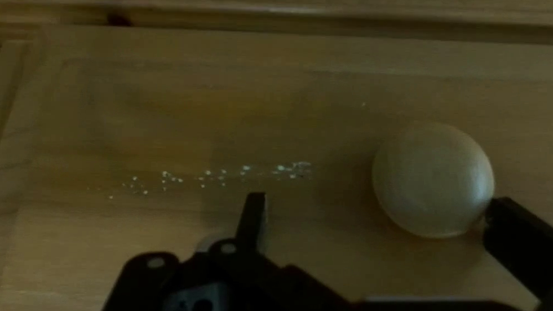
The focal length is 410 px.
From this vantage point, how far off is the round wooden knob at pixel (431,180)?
14.7 centimetres
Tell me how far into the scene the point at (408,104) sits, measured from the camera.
18.5 centimetres
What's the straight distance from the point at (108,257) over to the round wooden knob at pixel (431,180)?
13.6 centimetres
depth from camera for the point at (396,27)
21.7 centimetres
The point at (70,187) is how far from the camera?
19.2 centimetres
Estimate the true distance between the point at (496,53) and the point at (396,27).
5.3 centimetres
